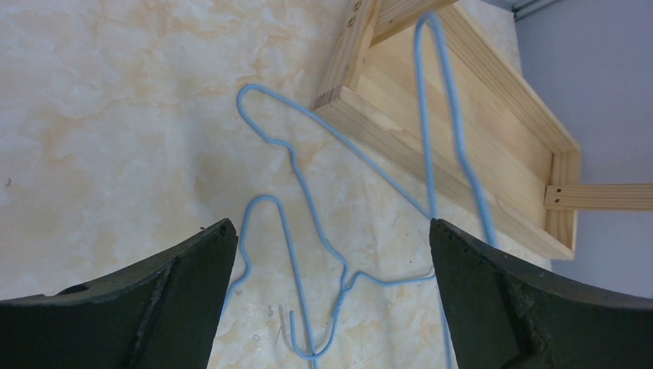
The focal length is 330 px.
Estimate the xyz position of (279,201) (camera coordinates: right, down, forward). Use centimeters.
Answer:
(-5.1, 1.7, 32.3)

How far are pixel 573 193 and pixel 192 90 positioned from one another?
674 millimetres

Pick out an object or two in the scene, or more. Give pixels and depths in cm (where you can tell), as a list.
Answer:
- long wire (424, 115)
- table (266, 207): 31.7 cm

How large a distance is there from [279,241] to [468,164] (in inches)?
13.11

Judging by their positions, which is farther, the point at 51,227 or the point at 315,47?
the point at 315,47

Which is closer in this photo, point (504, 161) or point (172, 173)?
point (172, 173)

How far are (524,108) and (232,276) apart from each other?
565 mm

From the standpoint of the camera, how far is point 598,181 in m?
0.656

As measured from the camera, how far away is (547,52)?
691 millimetres

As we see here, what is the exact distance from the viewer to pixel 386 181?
41.3cm

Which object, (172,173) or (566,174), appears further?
(566,174)

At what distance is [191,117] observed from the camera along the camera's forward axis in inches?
11.17

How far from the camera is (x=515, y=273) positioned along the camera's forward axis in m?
0.087

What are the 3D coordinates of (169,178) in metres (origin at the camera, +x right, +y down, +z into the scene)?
(-0.132, -0.005, 0.270)

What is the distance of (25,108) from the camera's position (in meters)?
0.221

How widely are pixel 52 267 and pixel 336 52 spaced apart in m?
0.312

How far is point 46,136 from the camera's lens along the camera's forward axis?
0.227 meters

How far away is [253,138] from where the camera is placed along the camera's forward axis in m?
0.316
